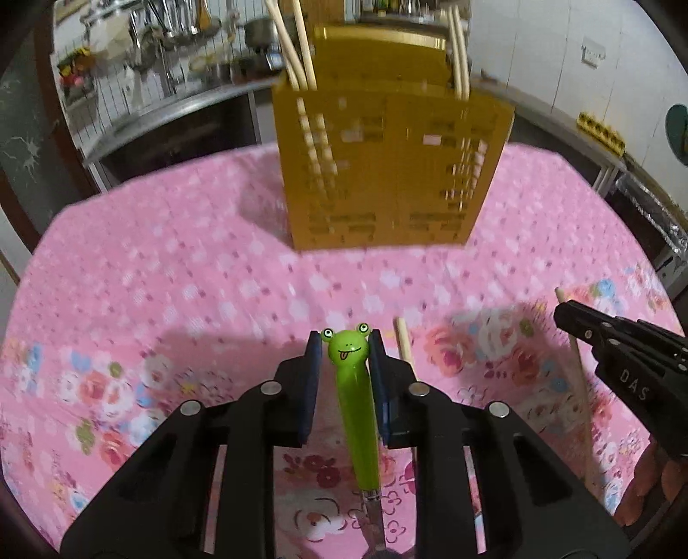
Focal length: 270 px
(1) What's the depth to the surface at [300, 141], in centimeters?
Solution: It's about 14 cm away.
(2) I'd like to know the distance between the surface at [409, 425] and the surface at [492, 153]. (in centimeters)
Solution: About 17 cm.
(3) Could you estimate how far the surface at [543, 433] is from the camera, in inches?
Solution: I'd estimate 5 in.
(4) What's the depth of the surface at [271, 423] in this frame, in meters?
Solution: That's 0.06 m.
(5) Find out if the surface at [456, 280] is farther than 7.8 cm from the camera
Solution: yes
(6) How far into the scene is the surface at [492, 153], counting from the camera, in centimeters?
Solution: I'd say 15 cm.
